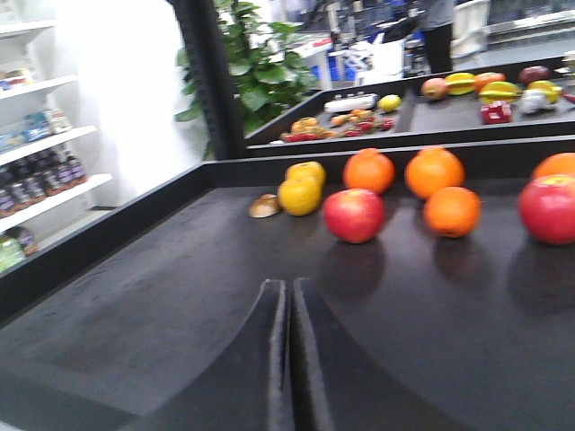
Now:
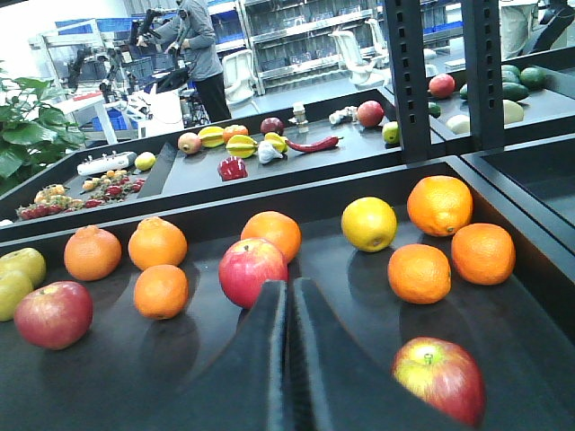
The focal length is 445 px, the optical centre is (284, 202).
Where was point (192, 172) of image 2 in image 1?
[442, 116]
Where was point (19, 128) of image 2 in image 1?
[268, 69]
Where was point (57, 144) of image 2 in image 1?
[292, 86]
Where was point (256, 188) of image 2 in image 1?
[535, 132]
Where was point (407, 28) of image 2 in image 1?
out of view
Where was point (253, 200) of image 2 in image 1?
[541, 143]
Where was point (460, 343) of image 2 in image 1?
out of view
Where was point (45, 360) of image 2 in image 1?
[344, 248]
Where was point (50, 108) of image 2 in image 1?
[291, 52]
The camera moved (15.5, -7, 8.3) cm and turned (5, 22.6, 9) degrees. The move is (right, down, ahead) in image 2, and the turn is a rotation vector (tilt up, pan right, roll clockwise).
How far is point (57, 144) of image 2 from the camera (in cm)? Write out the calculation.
In image 1: (292, 86)
Lens distortion: small
With the camera's turn undone = (292, 86) rotated by (-5, -22.6, -9) degrees = (93, 134)
Disparity in x = 93 − 57 = 36 px
Pixels from centre = 93 − 284 = -191 px
Depth = (focal length × move right − pixels from centre × move ahead) / disparity = (445 × 15.5 − (-191) × 8.3) / 36 = (6897.5 − (-1585.3)) / 36 = 8482.8 / 36 = 235.6 cm
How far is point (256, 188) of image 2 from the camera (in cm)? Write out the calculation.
In image 1: (535, 132)
Lens distortion: small
With the camera's turn undone = (535, 132) rotated by (-5, -22.6, -9) degrees = (327, 157)
Disparity in x = 327 − 256 = 71 px
Pixels from centre = 327 − 284 = 43 px
Depth = (focal length × move right − pixels from centre × move ahead) / disparity = (445 × 15.5 − 43 × 8.3) / 71 = (6897.5 − 356.9) / 71 = 6540.6 / 71 = 92.1 cm
